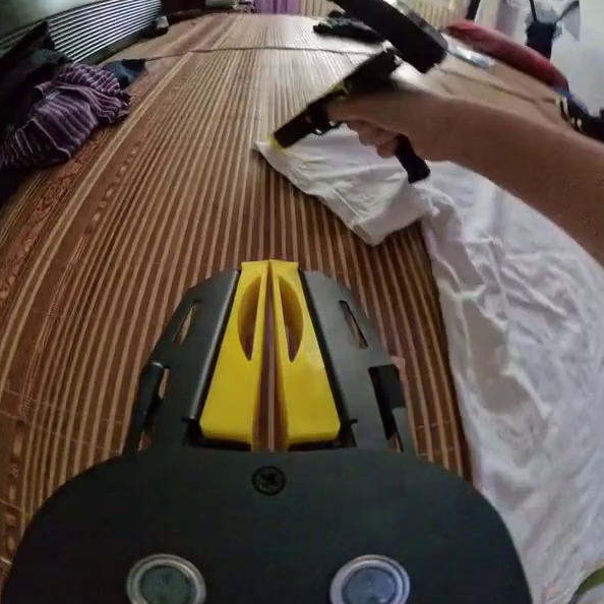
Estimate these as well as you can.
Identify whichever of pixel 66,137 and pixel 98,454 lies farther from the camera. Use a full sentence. Of pixel 66,137 and pixel 98,454, the camera is farther from pixel 66,137.
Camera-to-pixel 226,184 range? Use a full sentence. The camera sees pixel 226,184 at a depth of 33.4 cm.
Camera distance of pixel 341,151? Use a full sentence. Along the camera's viewing axis, pixel 341,151 is 37.9 cm out.
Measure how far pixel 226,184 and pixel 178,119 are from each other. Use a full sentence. A straight line from pixel 226,184 to pixel 178,119 would be 23.1 cm long.
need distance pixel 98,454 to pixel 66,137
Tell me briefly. Straight-line distance, pixel 98,454 to pixel 66,137: 48.8 cm.
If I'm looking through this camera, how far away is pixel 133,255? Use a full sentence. The camera depth at pixel 133,255 is 26.8 cm.
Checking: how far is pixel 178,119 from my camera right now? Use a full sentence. From where the picture was taken, pixel 178,119 is about 41.4 cm away.
